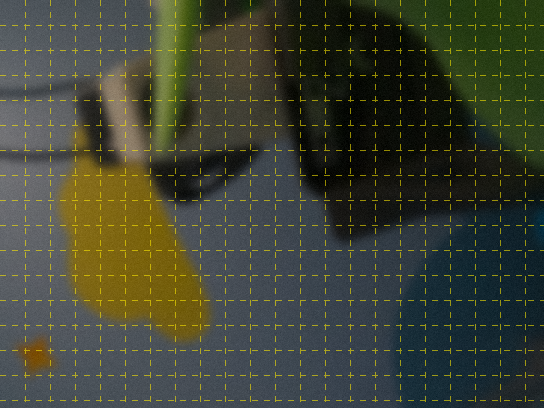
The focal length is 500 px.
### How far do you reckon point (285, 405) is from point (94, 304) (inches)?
12.9

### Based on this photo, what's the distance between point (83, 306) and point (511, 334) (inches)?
26.8

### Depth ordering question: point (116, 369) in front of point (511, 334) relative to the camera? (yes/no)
yes

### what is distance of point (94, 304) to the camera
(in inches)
28.8

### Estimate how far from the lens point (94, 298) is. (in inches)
28.8

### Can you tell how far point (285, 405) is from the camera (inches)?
30.2

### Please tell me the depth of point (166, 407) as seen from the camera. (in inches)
28.8

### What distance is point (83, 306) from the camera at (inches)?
28.6

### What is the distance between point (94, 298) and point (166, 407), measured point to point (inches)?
7.5

